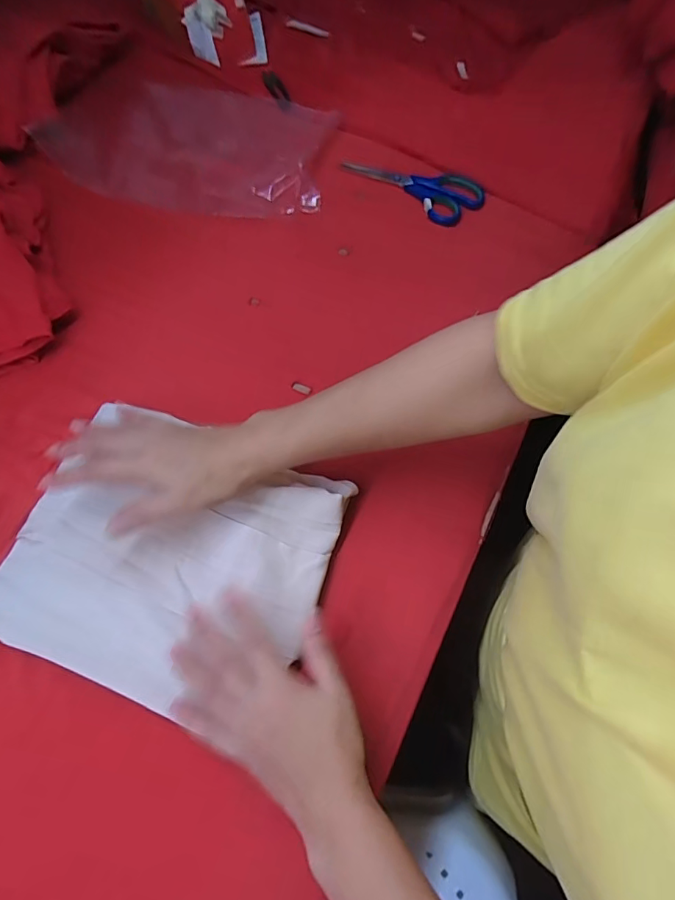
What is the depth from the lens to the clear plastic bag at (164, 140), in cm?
59.9
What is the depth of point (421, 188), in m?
0.577
